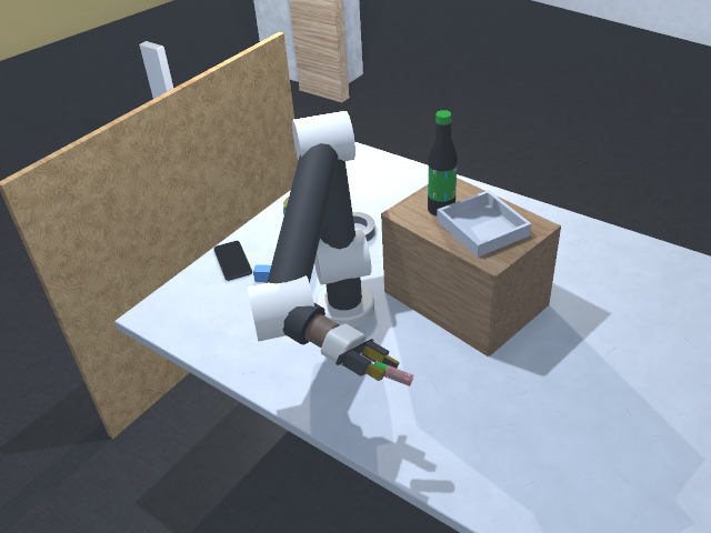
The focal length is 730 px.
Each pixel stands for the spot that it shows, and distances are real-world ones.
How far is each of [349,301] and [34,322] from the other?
1.558 m

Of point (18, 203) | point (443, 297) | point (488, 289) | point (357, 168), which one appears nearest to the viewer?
point (488, 289)

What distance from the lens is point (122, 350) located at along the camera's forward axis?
2.137 m

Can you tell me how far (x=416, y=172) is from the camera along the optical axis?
213.0 centimetres

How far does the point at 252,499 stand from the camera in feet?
6.714

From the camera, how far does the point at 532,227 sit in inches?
60.15

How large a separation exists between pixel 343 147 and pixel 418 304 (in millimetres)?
414

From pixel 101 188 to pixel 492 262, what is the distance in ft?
3.398

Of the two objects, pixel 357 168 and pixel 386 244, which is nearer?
pixel 386 244

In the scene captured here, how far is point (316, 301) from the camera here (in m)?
1.679

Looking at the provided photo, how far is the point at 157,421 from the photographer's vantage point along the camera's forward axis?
227.9 cm

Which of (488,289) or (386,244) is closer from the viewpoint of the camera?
(488,289)

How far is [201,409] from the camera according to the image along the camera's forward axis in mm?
2307

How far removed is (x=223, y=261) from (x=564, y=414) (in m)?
0.907

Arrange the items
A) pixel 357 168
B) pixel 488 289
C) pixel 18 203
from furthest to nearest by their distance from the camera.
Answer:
pixel 357 168, pixel 18 203, pixel 488 289

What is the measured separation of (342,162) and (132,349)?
3.386 feet

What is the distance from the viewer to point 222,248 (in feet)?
6.208

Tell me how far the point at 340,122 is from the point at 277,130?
941 millimetres

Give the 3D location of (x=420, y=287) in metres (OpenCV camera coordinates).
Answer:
(0.144, 0.046, 1.617)

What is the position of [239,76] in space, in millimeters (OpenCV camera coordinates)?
(-340, -559, 2137)

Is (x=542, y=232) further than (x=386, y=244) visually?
No

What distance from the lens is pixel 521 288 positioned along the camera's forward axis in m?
1.522

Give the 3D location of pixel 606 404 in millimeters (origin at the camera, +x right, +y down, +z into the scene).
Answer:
(496, 274, 1443)
